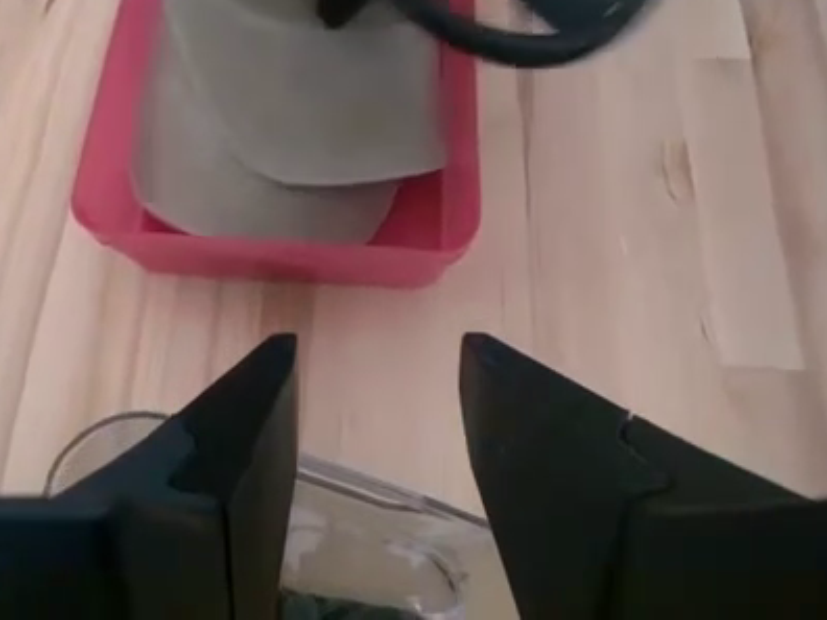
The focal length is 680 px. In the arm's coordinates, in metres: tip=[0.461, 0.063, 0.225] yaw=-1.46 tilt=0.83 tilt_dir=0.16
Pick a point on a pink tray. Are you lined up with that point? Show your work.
Pink tray: at (276, 249)
Going straight down, the gripper lands at: (376, 520)
Gap right in the image ≈ -0.043 m
Gap up in the image ≈ 0.114 m
Image right, in the arm's axes = (cos(yaw), sin(yaw)) = (cos(-1.46), sin(-1.46)) = (0.111, -0.994)
Image up, in the arm's axes = (-sin(yaw), cos(yaw)) = (0.994, 0.111)
Move = gap right × image right + gap up × image up = -0.043 × (0.111, -0.994) + 0.114 × (0.994, 0.111) = (0.109, 0.055) m
Goal = tip + move = (0.461, 0.063) + (0.109, 0.055) = (0.570, 0.118) m
Distance to move = √(0.109² + 0.055²) = 0.122 m
Lined up (within 0.02 m)? 0.122 ≥ 0.02, so no
